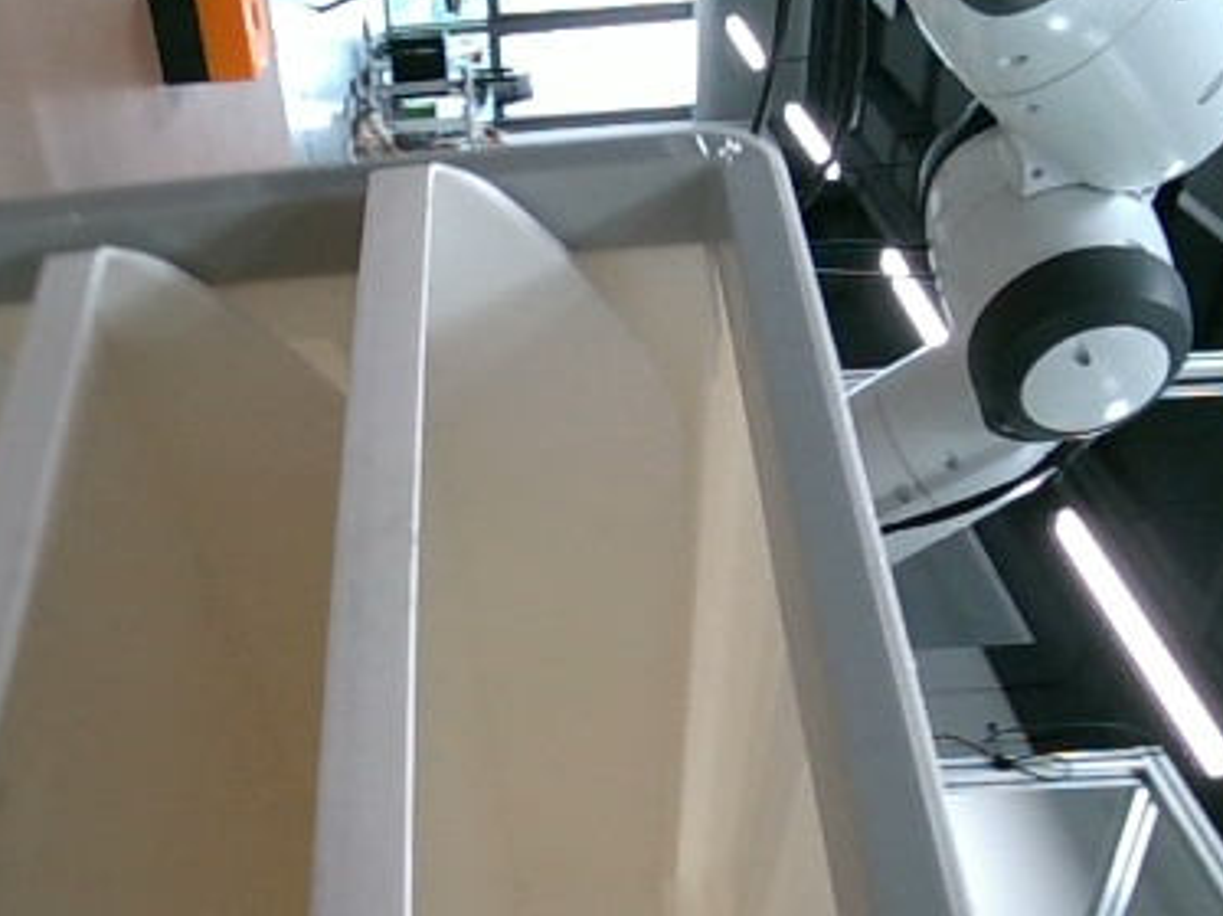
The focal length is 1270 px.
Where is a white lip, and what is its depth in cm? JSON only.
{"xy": [371, 636], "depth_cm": 17.2}
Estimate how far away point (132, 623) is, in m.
0.239
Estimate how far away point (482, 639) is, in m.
0.319
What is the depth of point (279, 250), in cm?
25.5
